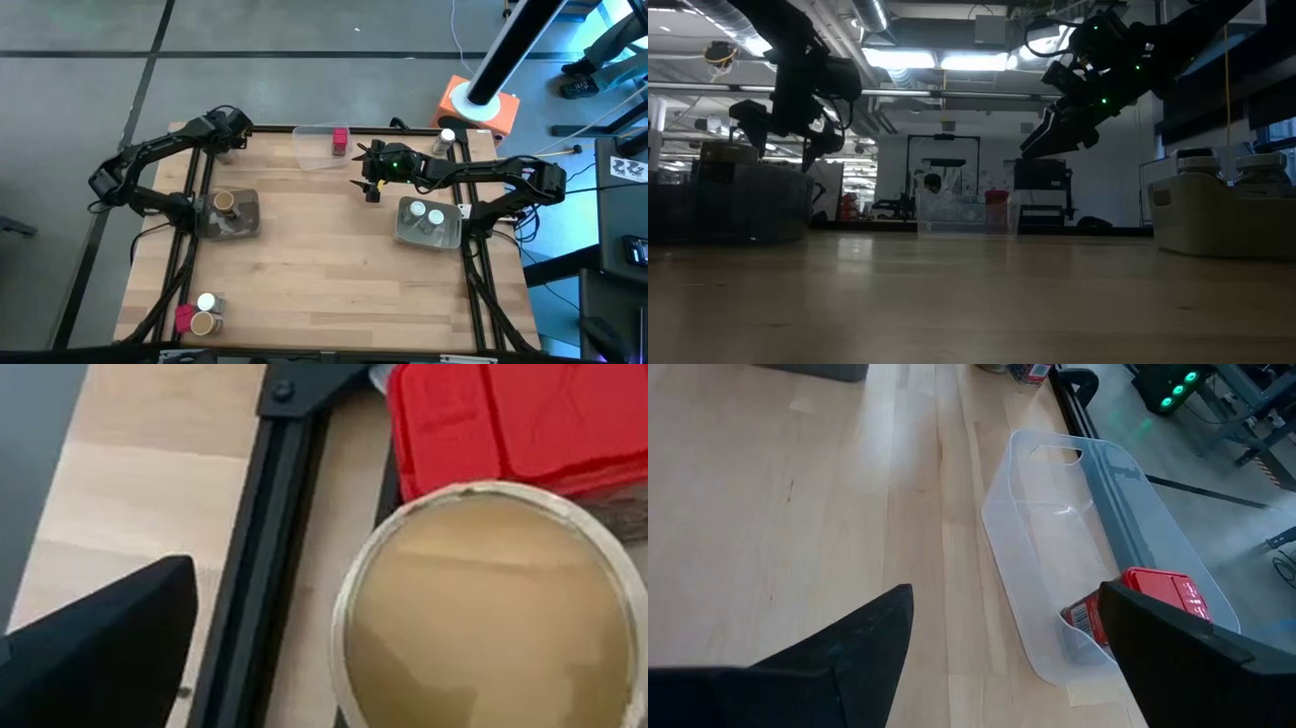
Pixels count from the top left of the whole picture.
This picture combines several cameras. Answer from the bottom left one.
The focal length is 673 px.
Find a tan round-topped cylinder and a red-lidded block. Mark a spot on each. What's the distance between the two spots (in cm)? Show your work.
Tan round-topped cylinder: at (491, 646), depth: about 12.0 cm
Red-lidded block: at (535, 398), depth: about 15.8 cm
Offset across the image: about 5.2 cm
Depth offset = 15.8 - 12.0 = 3.8 cm
Distance = sqrt(offset across the image^2 + depth offset^2) = sqrt(5.2^2 + 3.8^2) = 6.4 cm
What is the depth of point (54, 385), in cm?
147.2
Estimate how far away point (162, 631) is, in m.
0.09
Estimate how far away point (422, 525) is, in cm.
13.0
